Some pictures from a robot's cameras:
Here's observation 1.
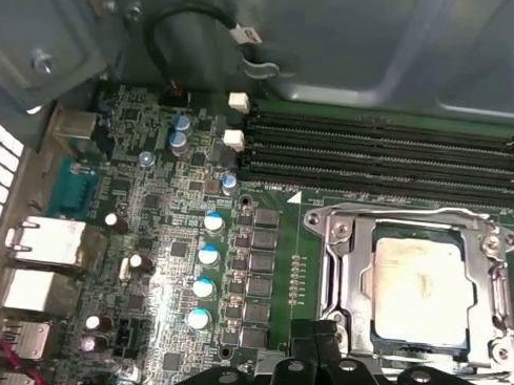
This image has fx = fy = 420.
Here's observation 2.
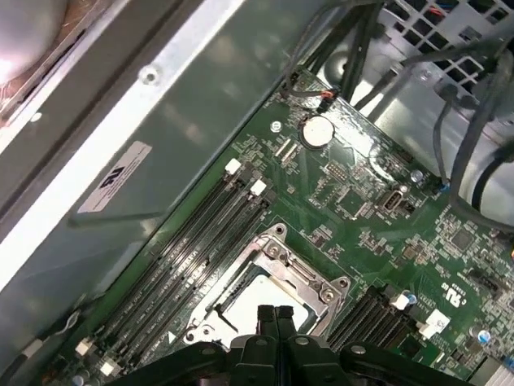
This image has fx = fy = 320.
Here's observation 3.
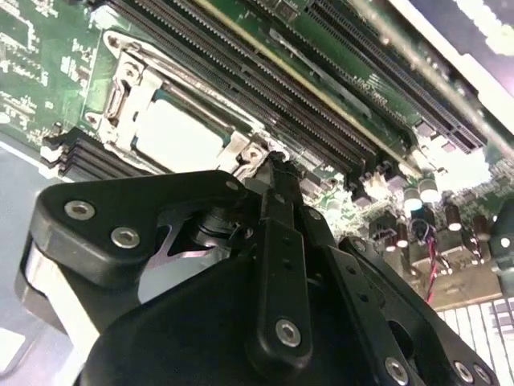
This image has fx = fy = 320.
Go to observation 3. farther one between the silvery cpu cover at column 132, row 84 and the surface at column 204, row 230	the silvery cpu cover at column 132, row 84
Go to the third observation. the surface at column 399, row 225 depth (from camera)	18.2 cm
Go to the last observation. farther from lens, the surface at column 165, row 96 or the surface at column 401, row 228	the surface at column 401, row 228
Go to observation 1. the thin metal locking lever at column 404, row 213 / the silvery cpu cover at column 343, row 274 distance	4.3 cm
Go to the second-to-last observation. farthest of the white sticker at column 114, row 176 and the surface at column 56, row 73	the surface at column 56, row 73
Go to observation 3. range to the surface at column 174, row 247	10.6 cm
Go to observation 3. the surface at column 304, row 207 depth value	12.8 cm
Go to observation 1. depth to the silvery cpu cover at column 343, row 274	18.0 cm
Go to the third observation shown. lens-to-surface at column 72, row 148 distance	19.4 cm
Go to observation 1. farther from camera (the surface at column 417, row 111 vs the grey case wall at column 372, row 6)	the surface at column 417, row 111
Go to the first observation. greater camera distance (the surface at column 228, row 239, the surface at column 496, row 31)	the surface at column 228, row 239
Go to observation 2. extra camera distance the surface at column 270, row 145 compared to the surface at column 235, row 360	10.9 cm
